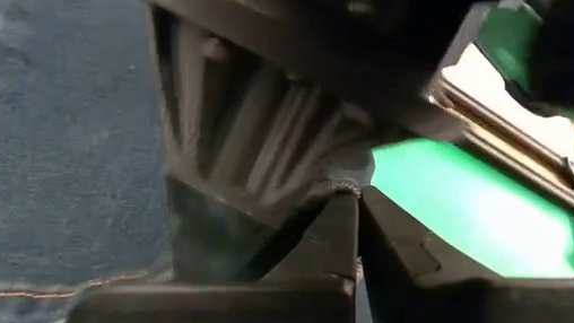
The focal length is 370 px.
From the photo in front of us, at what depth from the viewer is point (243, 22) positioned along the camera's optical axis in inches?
2.99

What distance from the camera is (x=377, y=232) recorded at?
7.7cm

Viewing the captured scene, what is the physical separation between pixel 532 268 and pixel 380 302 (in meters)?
0.40

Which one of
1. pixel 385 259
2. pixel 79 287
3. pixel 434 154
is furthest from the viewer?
pixel 434 154

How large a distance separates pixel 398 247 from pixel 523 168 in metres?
0.45

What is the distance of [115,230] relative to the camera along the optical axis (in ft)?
0.73

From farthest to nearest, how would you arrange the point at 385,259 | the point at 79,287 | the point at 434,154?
the point at 434,154, the point at 79,287, the point at 385,259

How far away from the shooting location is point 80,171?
0.756 ft

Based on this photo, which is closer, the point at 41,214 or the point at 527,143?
the point at 41,214

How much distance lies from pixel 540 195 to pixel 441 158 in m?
0.17

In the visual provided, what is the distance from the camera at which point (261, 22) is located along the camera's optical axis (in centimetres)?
7.6

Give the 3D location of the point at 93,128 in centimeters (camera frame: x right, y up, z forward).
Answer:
(-12.3, 2.1, 24.2)

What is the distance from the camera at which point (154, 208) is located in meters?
0.23

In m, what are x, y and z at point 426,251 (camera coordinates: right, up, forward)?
(0.026, -0.016, 0.065)

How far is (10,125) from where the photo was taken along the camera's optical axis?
8.88 inches

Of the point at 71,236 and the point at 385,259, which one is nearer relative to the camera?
the point at 385,259

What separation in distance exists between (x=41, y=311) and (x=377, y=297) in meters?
0.19

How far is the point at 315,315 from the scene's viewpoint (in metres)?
0.04

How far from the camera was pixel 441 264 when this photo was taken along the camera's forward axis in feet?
0.20

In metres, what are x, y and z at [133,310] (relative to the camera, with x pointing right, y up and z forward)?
(-0.014, -0.014, 0.036)

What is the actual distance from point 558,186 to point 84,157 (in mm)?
522

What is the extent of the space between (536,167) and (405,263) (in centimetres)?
48.4

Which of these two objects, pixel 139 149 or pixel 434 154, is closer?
pixel 139 149
